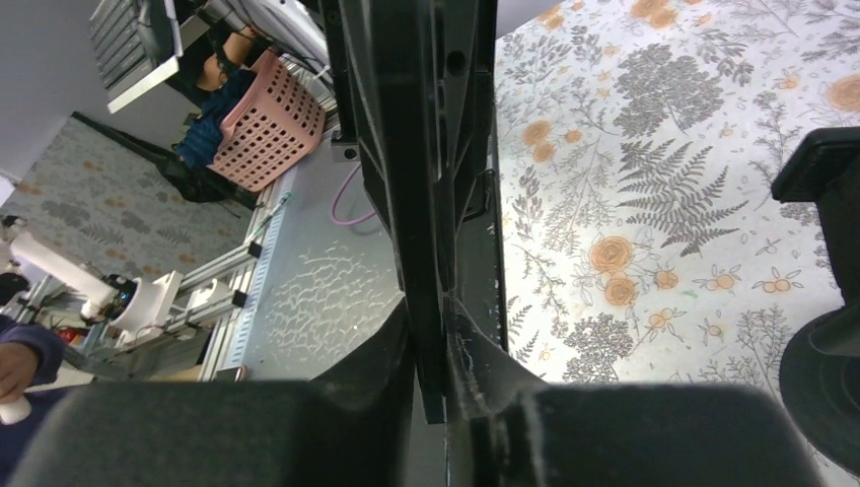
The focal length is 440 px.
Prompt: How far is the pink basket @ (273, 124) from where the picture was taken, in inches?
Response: 34.2 in

